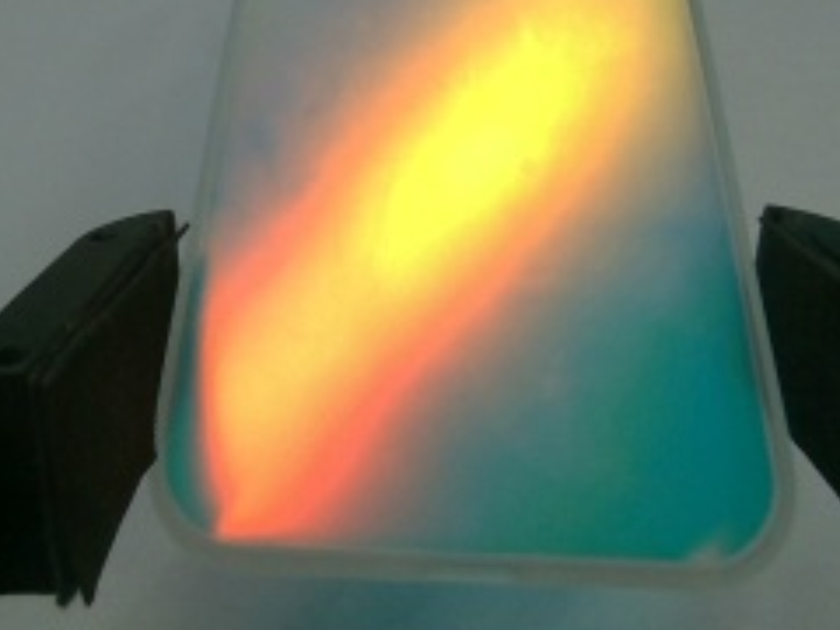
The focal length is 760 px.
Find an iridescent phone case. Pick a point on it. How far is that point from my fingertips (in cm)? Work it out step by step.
Where the fingertips would meet: at (451, 260), depth ≈ 11.4 cm
Iridescent phone case: at (470, 400), depth ≈ 8.1 cm
Forward = object depth − fingertip depth = 8.1 − 11.4 = -3.3 cm
Right of the fingertips ≈ -0.1 cm
Down from the fingertips ≈ 1.3 cm
Total distance = √(forward² + right² + down²) = √((-3.3)² + (-0.1)² + 1.3²) = 3.5 cm
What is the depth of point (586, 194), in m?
0.088
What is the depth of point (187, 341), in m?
0.084
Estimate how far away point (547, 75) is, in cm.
9.6
